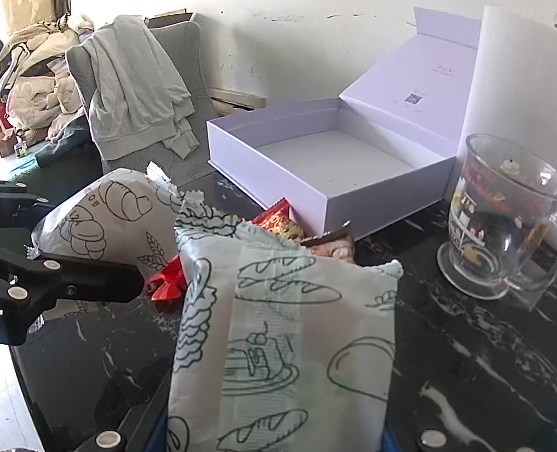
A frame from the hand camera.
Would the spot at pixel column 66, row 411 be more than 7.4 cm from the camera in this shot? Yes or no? Yes.
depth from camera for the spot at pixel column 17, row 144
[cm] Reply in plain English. From the viewpoint of this photo, the spot at pixel column 17, row 144 is 153.6 cm away.
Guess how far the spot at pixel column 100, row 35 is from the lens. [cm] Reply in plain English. The estimated depth of the spot at pixel column 100, row 35 from the camera is 75.3 cm.
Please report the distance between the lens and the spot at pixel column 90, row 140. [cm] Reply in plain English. From the viewpoint of this photo, the spot at pixel column 90, row 140 is 86.9 cm away.
